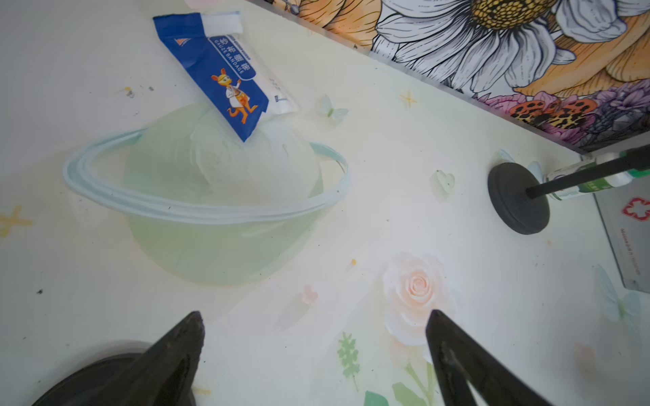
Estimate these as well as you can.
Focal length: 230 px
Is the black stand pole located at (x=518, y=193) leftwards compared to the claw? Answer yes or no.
No.

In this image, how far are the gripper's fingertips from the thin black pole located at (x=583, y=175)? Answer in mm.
Around 431mm.

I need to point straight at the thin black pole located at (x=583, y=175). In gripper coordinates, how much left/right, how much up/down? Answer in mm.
Right 364mm, then down 29mm.

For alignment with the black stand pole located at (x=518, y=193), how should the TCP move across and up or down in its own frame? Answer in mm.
Right 329mm, then down 77mm.

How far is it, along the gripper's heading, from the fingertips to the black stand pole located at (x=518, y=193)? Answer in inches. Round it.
Around 11in.

